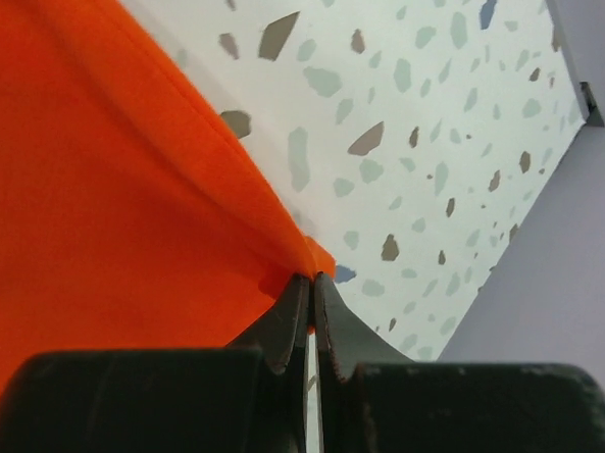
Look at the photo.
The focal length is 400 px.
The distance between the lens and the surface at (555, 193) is 37.9 cm.
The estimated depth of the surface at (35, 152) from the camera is 14.5 cm.
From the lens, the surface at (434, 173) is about 25.9 cm away.
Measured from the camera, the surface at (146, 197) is 16.6 cm away.
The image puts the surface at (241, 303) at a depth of 19.6 cm.
